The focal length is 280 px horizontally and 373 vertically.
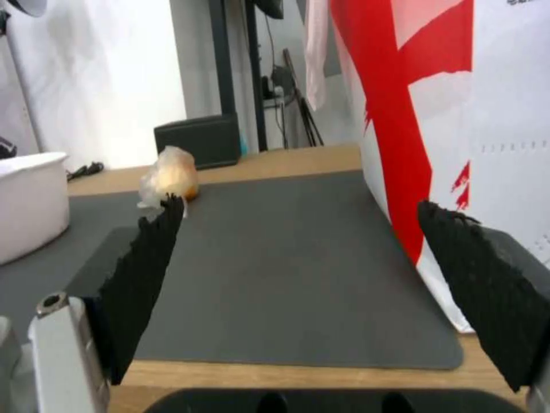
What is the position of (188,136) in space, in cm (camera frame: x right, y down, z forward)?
(-21.8, -13.2, 69.4)

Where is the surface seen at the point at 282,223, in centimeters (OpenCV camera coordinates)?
(1.0, 1.7, 40.0)

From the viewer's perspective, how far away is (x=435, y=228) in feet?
0.354

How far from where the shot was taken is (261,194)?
50.8 centimetres

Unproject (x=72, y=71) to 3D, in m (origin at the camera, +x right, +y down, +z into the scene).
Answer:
(-0.641, -0.320, 0.873)

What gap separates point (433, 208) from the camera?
11.3 cm

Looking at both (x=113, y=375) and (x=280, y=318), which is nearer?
(x=113, y=375)

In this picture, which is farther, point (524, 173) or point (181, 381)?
point (181, 381)

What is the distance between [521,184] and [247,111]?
1.469m

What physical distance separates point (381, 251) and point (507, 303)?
23.8cm

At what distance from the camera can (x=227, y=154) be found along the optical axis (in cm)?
71.0

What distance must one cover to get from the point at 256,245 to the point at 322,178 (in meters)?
0.238

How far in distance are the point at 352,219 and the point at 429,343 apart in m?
0.198

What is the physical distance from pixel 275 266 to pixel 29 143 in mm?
1030

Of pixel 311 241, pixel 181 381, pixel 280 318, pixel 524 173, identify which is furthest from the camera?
pixel 311 241

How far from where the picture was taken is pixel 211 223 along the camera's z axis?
0.424 metres

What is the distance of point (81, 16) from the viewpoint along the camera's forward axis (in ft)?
2.707

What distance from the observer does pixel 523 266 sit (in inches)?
3.03

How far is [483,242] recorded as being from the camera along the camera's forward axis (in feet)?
0.281

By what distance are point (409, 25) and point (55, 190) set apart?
1.664 feet

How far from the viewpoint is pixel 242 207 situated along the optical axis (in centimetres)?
46.4

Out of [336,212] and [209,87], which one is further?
[209,87]

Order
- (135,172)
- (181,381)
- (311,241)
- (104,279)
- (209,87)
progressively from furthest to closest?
(209,87)
(135,172)
(311,241)
(181,381)
(104,279)
